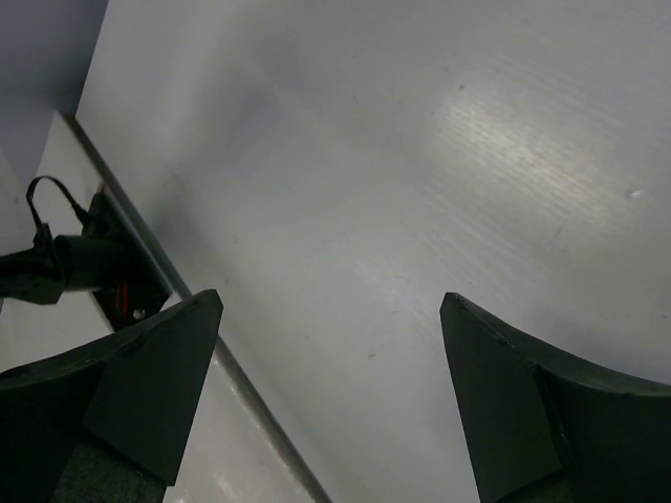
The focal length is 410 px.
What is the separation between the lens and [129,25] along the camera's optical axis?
486mm

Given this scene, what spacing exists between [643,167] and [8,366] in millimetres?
949

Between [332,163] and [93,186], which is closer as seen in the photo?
[332,163]

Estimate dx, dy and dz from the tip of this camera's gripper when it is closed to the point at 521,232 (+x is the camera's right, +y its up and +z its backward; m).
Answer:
(0.102, 0.028, -0.073)

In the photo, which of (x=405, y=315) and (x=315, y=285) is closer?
(x=405, y=315)

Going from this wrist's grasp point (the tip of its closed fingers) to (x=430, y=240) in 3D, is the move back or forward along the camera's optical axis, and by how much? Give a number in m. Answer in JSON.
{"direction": "forward", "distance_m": 0.105}

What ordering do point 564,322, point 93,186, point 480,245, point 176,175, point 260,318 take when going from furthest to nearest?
point 93,186 > point 176,175 > point 260,318 > point 480,245 > point 564,322

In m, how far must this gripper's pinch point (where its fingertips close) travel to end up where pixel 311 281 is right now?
0.16

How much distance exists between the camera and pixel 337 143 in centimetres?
29.8

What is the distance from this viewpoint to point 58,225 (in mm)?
592

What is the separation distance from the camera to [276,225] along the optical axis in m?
0.33

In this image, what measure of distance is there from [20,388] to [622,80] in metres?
0.25

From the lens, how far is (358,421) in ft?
0.94

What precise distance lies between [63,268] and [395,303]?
34.3 cm

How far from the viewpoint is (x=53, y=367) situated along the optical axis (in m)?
0.08

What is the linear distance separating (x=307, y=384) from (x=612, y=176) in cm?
23.9

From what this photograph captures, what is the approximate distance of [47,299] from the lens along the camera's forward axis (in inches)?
15.87

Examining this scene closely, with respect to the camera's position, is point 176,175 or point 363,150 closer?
point 363,150

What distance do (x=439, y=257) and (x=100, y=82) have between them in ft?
1.70

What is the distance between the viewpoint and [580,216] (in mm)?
205

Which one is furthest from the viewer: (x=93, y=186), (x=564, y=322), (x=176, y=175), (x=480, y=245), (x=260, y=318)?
(x=93, y=186)

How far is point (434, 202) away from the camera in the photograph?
0.827 feet

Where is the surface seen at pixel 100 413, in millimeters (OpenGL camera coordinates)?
(-47, -32, -79)

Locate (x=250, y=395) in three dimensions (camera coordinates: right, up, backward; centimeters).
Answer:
(-8.1, -12.7, -35.3)

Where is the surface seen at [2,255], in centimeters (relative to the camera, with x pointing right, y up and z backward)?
(-29.3, -0.6, -34.8)

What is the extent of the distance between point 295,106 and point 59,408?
291 millimetres

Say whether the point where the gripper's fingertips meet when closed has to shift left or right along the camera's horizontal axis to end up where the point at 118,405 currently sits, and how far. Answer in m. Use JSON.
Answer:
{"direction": "left", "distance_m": 0.041}
